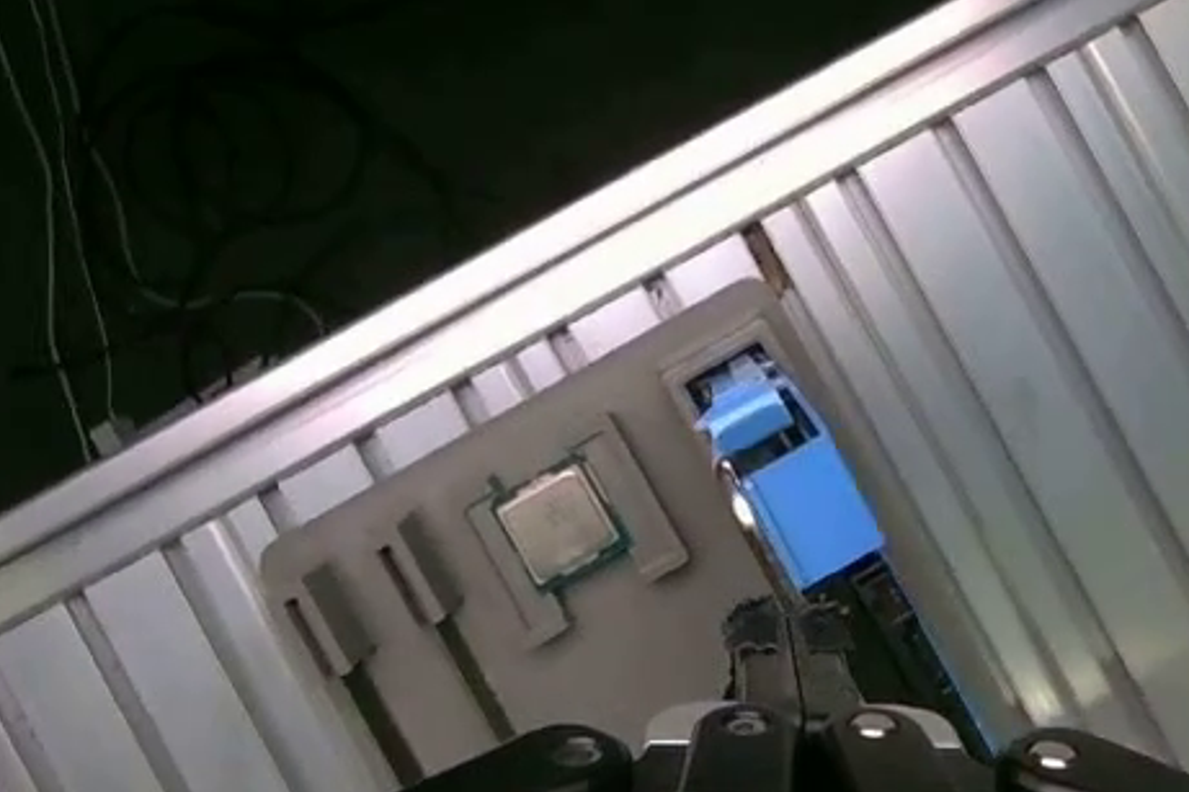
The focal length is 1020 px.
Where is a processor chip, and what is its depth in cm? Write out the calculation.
Location: (560, 527)
Edge pixels: (533, 480), (581, 565)
Size in pixels = sqrt((581 - 533)^2 + (565 - 480)^2) = 98 px
True size: about 3.4 cm
Distance = focal length * true size / size in pixels = 1020 * 3.4 / 98 = 35.4 cm
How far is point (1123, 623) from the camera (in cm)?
36.9
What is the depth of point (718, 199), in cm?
37.2
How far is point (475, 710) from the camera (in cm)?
35.1
